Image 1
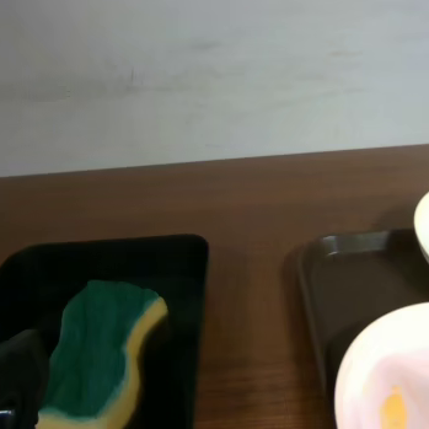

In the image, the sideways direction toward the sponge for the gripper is left.
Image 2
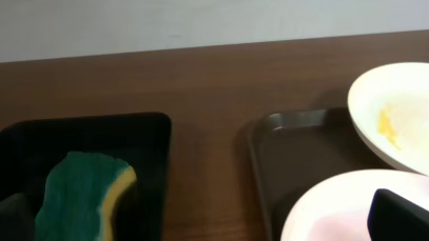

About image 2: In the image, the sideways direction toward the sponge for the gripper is left.
